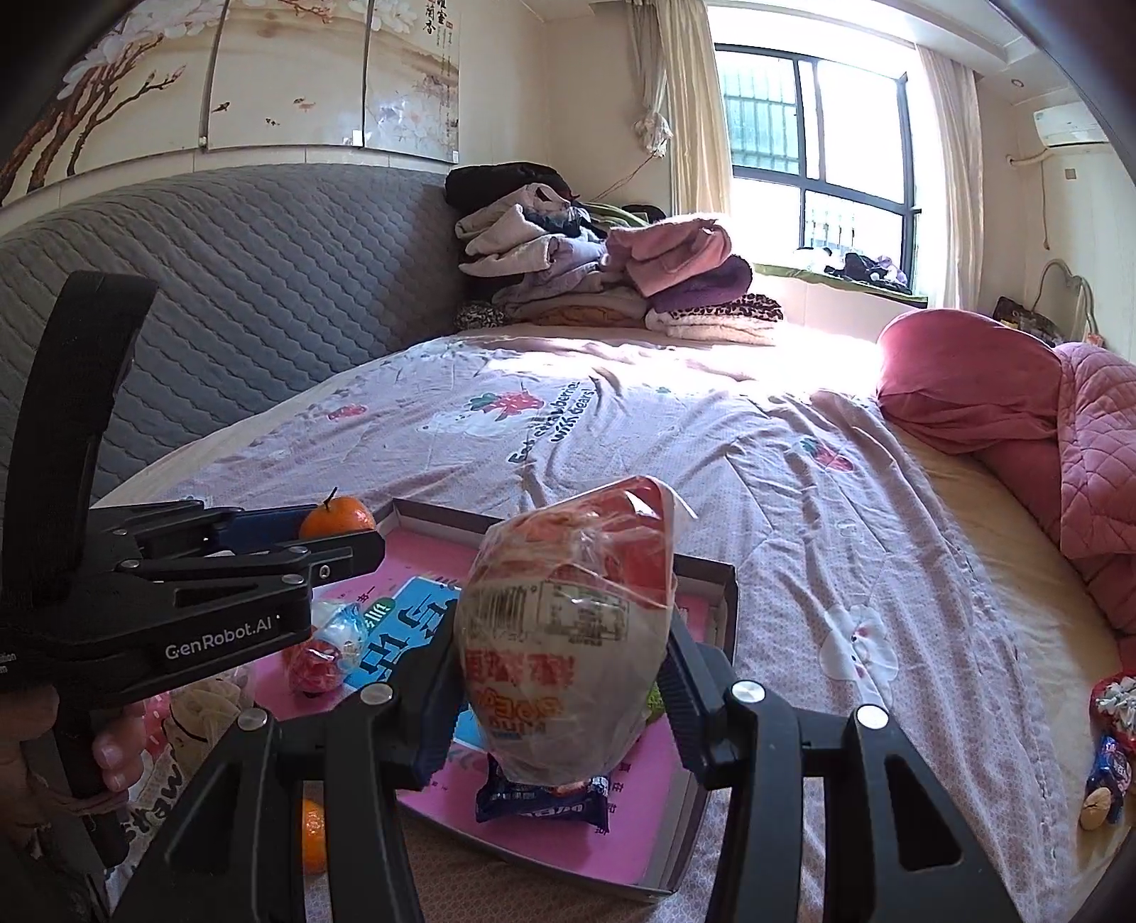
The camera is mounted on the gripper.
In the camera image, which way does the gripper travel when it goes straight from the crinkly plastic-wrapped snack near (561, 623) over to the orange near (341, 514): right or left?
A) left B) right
A)

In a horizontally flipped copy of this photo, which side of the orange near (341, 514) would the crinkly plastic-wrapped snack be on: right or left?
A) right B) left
B)

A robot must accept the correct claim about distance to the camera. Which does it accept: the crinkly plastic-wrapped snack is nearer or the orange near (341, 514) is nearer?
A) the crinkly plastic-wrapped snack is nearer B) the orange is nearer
A)

